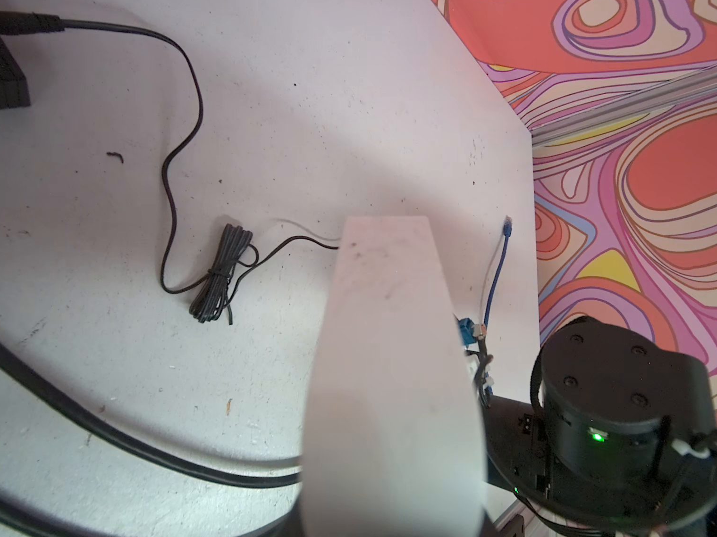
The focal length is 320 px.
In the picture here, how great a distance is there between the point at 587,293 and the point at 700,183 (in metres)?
0.276

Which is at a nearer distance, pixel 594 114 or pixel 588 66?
pixel 588 66

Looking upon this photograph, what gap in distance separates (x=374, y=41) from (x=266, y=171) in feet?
0.710

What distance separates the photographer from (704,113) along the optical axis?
0.552 meters

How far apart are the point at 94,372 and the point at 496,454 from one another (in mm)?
243

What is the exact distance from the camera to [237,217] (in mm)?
234

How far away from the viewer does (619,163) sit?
0.645 m

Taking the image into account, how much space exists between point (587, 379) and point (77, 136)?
0.287 m

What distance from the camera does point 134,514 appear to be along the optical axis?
0.619ft

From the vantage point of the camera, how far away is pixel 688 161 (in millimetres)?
559

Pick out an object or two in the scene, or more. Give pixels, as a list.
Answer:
- blue cable [507,230]

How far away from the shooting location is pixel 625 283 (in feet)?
2.009

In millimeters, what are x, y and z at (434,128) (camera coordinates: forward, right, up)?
(428, 108, 183)

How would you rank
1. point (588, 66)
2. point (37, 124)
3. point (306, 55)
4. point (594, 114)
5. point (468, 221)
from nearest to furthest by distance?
point (37, 124) < point (306, 55) < point (468, 221) < point (588, 66) < point (594, 114)

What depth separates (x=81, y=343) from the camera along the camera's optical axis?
0.581 feet

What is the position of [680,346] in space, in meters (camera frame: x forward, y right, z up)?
(0.540, 0.598, -0.135)

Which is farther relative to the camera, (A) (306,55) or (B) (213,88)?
(A) (306,55)

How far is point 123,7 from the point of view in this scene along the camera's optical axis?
0.643 ft
